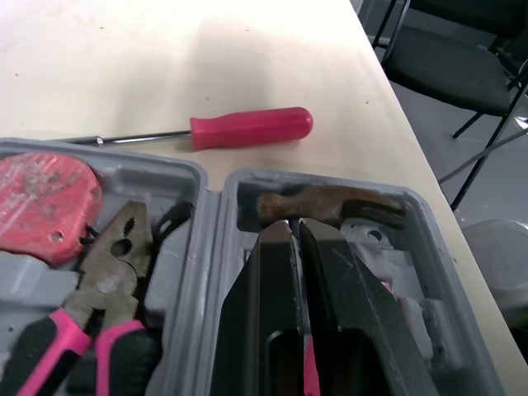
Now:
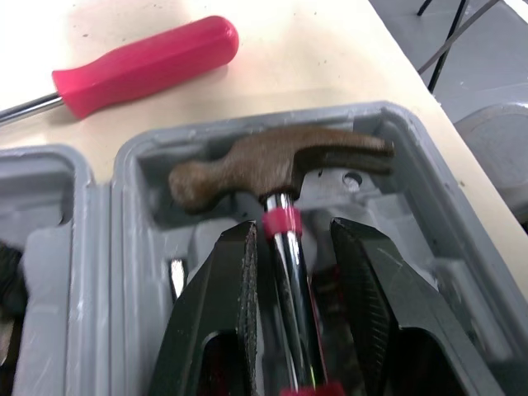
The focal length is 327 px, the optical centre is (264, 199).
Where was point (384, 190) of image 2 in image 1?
[396, 247]
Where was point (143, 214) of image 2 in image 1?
[237, 216]
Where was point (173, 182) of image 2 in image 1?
[260, 202]
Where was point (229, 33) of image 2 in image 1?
[308, 120]
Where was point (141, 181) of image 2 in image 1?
[239, 196]
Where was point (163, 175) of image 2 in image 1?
[252, 197]
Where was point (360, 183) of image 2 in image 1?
[379, 239]
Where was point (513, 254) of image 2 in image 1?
[484, 317]
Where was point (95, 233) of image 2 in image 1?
[208, 218]
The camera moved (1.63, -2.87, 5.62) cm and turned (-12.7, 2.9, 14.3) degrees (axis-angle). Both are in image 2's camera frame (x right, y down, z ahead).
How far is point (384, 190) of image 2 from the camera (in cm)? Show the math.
In image 1: (396, 247)
Lens distortion: small
Without the rotation = (396, 247) rotated by (12.7, -2.9, -14.3) degrees = (376, 143)
Shift in y = 143 - 190 = -47 px
Pixels from centre = 143 - 199 = -56 px
Depth = (focal length * move down - pixels from centre * move ahead) / shift = (327 * (-2.87) - (-56) * 5.62) / (-47) = (-938.49 - (-314.72)) / (-47) = -623.77 / (-47) = 13.3 cm
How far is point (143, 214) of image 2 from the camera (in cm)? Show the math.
In image 1: (237, 216)
Lens distortion: small
Without the rotation = (237, 216) rotated by (12.7, -2.9, -14.3) degrees = (216, 152)
Shift in x = 216 - 143 = 73 px
Pixels from centre = 216 - 264 = -48 px
Depth = (focal length * move right - pixels from centre * move ahead) / shift = (327 * 1.63 - (-48) * 5.62) / 73 = (533.01 - (-269.76)) / 73 = 802.77 / 73 = 11.0 cm
